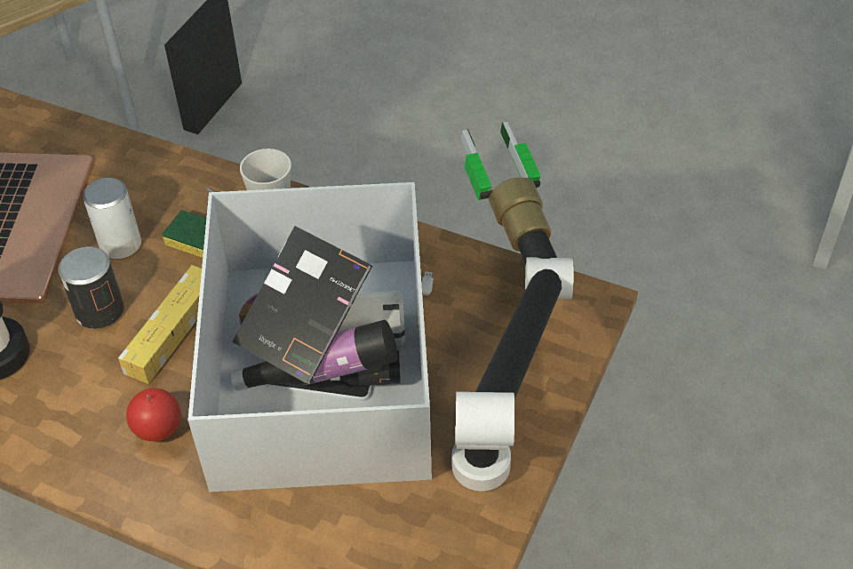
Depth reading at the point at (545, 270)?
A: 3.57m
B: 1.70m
B
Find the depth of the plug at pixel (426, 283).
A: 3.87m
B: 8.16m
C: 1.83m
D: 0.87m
C
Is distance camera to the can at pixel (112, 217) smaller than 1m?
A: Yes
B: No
B
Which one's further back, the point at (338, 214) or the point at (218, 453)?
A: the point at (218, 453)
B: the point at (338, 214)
B
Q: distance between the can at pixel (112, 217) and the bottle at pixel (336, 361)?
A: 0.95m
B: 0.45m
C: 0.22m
B
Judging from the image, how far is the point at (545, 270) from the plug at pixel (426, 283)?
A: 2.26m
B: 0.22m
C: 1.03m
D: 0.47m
B
